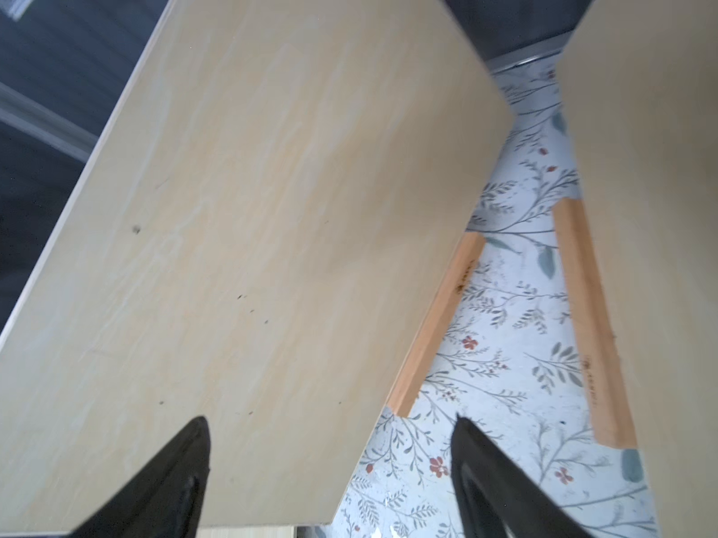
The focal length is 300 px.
(1) how far apart the spot at (x=63, y=130) and the spot at (x=102, y=438)
Answer in inches. Digits only.
Solution: 29.8
(2) how far apart the spot at (x=437, y=229) and the spot at (x=242, y=116)
Answer in inches. Digits only.
Solution: 7.9
(3) how far apart the spot at (x=26, y=84) and the spot at (x=224, y=392)
Answer in inches. Digits only.
Solution: 28.6
